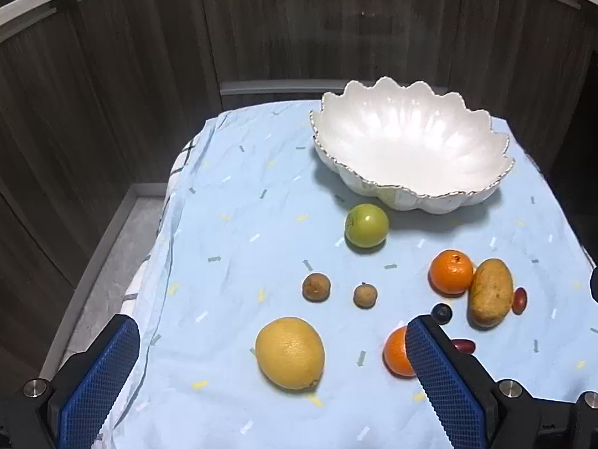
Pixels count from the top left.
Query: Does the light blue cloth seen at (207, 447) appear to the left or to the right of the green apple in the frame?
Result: Left
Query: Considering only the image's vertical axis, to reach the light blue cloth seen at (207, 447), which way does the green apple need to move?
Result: Down
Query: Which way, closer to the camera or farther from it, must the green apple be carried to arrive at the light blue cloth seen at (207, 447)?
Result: Closer
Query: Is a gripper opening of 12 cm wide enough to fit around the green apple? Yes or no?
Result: Yes
